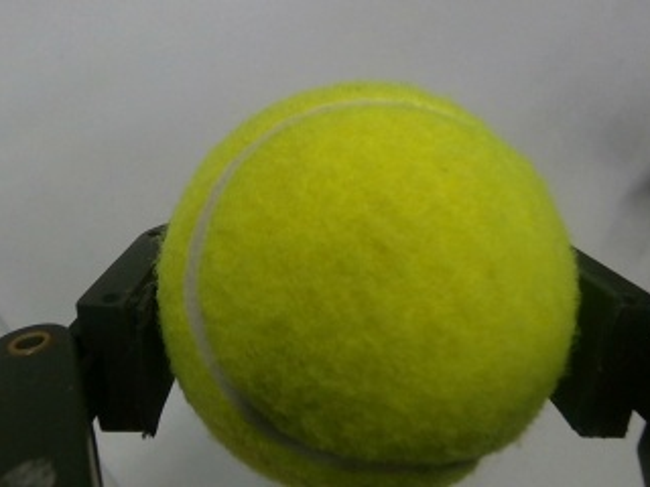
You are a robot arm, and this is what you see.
Looking at this photo, is the surface at [628, 451] farther from the camera than the surface at [57, 187]?
(A) No (B) Yes
=> (B)
For the surface at [143, 147] and the surface at [551, 31], whose distance to the camera is larger?
(A) the surface at [143, 147] (B) the surface at [551, 31]
=> (B)
Find the distance between the surface at [175, 419] and the camera.
(A) 19.2 cm (B) 34.7 cm (C) 62.6 cm (D) 10.6 cm
=> (A)
Which object lies further away from the lens, the surface at [124, 94] or the surface at [583, 59]?
(A) the surface at [124, 94] (B) the surface at [583, 59]
=> (B)
Please compute the straight-line distance between the surface at [175, 419] and the surface at [124, 94].
(A) 17.5 cm (B) 77.2 cm (C) 36.7 cm
=> (A)
